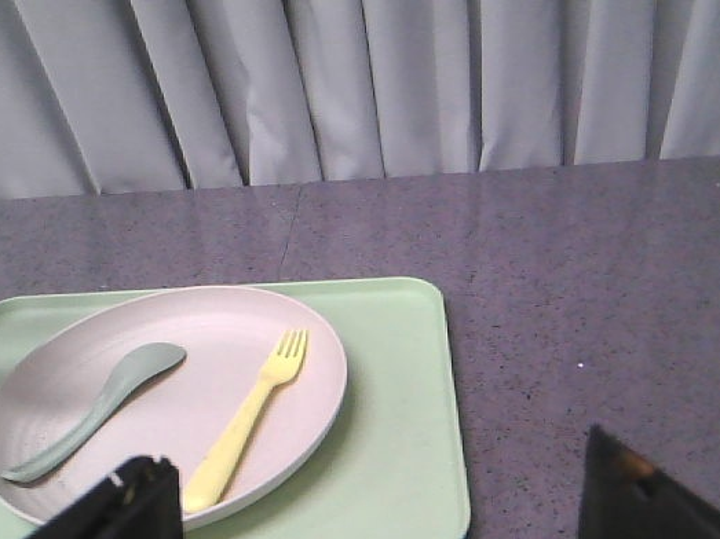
Is the plate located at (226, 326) beyond where the jaws end up after a 0.91m advance along their pointing direction?
(A) No
(B) Yes
Answer:
(A)
Does the plate lie left or right of the jaws?
(A) right
(B) left
Answer:
(B)
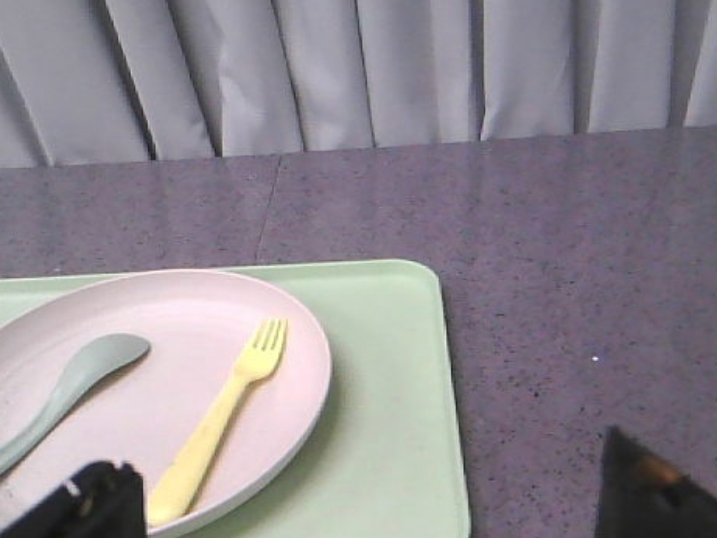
Is the plate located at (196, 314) beyond where the jaws end up after a 0.2m advance along their pointing direction?
(A) No
(B) Yes
Answer:
(B)
Does the plate lie left or right of the jaws?
(A) right
(B) left
Answer:
(B)
